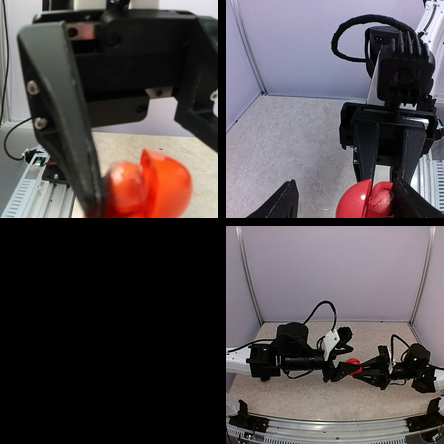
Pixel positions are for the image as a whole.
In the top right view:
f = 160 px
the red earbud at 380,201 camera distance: 8 centimeters
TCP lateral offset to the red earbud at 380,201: 2 centimeters to the right
